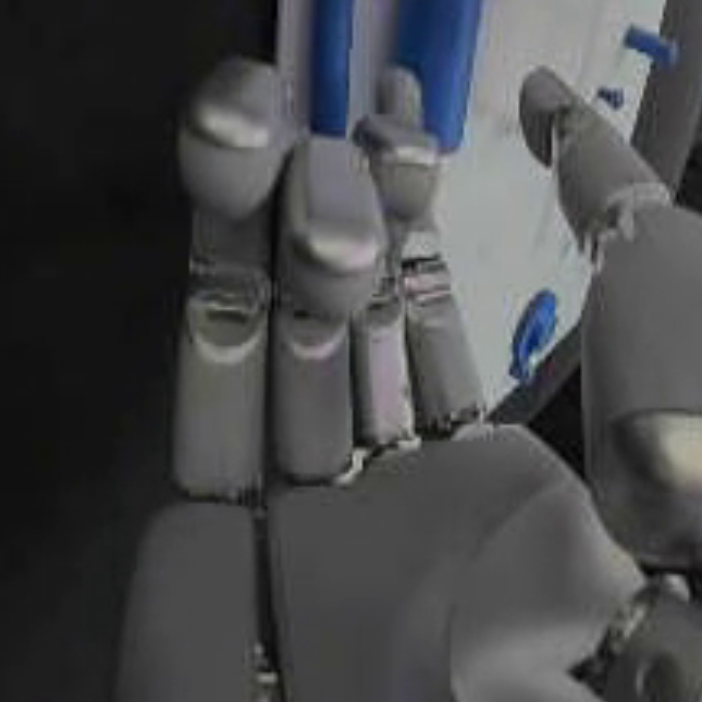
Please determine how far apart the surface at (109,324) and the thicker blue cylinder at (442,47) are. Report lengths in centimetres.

15.3 centimetres

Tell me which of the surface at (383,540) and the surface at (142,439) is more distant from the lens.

the surface at (142,439)

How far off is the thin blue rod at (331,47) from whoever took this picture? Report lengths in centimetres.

12.9 centimetres

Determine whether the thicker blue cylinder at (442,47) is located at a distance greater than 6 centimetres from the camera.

yes

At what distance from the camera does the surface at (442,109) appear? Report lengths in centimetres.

15.5 centimetres

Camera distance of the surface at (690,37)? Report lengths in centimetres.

35.3 centimetres

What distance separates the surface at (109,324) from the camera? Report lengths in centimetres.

16.5 centimetres

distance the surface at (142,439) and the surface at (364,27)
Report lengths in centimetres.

17.2 centimetres

